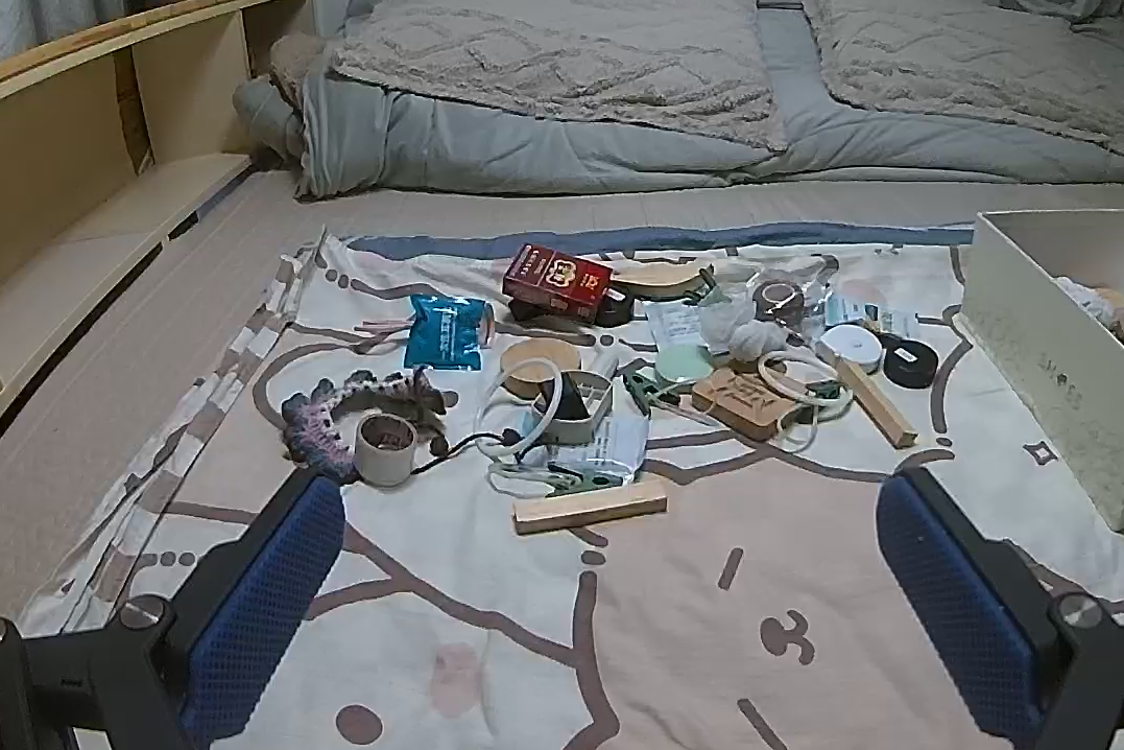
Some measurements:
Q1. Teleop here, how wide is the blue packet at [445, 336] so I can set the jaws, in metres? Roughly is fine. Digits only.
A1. 0.07

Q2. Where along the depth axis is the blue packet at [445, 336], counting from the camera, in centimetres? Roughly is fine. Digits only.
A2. 53

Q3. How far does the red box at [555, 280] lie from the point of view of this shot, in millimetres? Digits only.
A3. 579

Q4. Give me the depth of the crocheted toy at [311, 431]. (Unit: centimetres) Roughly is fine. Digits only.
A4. 41

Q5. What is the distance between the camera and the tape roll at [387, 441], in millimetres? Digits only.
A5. 439

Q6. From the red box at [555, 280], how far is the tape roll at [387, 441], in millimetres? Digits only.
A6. 216

